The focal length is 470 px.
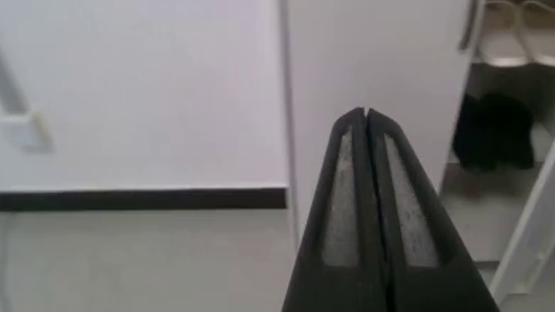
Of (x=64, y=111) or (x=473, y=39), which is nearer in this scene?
(x=473, y=39)

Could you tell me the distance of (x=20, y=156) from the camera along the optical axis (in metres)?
1.00

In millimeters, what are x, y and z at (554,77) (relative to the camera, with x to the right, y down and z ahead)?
(460, -131, 726)

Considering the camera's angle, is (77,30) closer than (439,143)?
No

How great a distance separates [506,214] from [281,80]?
1.917ft

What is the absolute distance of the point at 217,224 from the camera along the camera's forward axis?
1.04 meters

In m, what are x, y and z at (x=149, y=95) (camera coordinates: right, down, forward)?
(-0.232, -0.111, 0.883)

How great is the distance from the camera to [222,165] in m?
1.00

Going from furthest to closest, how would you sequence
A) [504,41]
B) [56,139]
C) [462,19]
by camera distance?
[56,139] > [504,41] > [462,19]

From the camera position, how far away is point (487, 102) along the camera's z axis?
79.4cm

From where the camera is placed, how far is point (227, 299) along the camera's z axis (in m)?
0.92

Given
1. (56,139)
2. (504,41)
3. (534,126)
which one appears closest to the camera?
(504,41)

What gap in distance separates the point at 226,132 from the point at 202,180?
15.1cm

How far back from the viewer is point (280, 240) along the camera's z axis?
1001 millimetres

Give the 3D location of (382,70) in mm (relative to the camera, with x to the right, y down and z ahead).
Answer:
(124, -101, 538)

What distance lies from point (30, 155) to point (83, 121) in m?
0.15

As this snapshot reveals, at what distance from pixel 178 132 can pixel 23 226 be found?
1.396ft

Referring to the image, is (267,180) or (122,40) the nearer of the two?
(122,40)

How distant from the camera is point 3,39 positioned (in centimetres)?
81.6

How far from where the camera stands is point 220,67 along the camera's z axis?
0.83 m

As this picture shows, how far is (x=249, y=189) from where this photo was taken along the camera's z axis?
1032 mm

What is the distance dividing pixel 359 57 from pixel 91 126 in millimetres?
612

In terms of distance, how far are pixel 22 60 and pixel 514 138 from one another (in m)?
0.84
